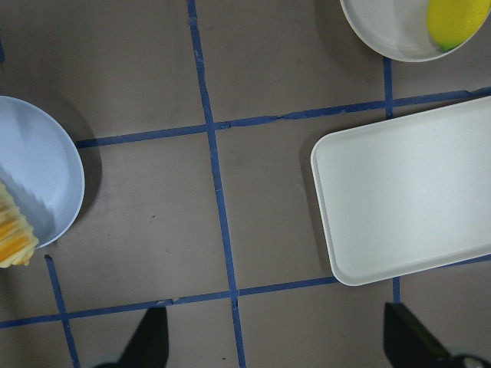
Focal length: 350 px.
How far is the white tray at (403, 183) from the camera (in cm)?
51.6
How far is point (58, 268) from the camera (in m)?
0.497
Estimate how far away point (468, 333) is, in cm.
54.6
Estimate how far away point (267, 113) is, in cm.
46.7
